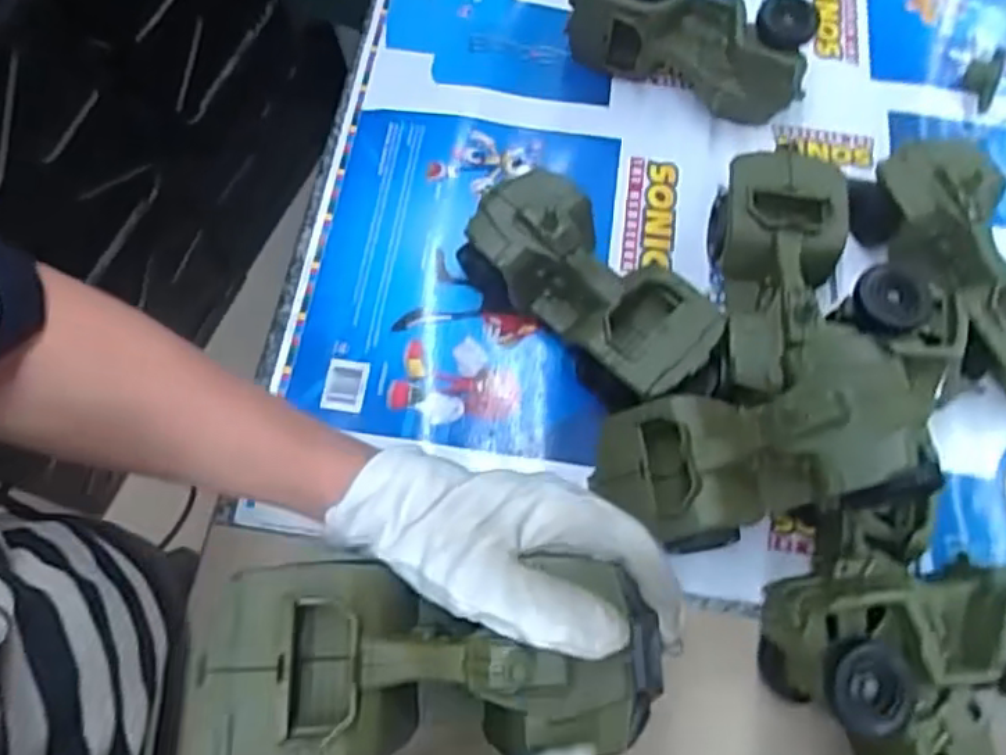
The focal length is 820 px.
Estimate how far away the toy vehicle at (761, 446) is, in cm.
46.0
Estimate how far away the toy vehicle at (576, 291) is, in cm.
54.2
